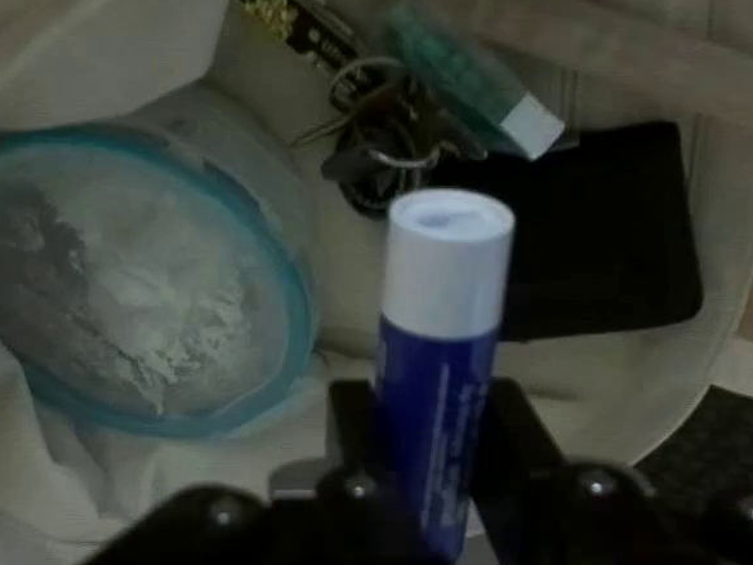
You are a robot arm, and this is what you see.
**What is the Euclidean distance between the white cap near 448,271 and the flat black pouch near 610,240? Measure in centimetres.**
25.5

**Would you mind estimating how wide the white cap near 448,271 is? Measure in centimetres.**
1.8

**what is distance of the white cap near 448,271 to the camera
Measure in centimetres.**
13.8

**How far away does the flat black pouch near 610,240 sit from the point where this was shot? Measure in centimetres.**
36.7

